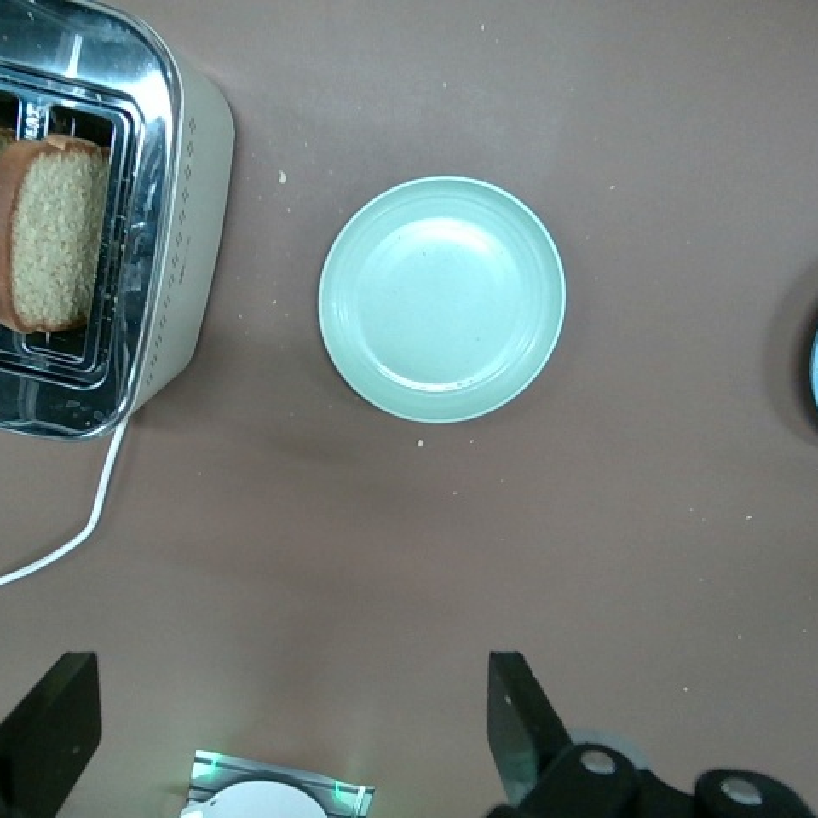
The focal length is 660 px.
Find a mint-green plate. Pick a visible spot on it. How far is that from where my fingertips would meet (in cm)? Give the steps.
Where the fingertips would meet: at (296, 666), depth ≈ 16.4 cm
Mint-green plate: at (443, 293), depth ≈ 54.7 cm
Ahead = object depth − fingertip depth = 54.7 − 16.4 = 38.3 cm
Right of the fingertips ≈ 9.8 cm
Down from the fingertips ≈ -16.4 cm
Straight-line distance = √(ahead² + right² + down²) = √(38.3² + 9.8² + (-16.4)²) = 42.8 cm
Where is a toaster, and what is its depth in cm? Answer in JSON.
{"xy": [38, 69], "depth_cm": 34.4}
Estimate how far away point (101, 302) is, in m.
0.38
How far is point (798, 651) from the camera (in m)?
0.64
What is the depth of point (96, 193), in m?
0.38
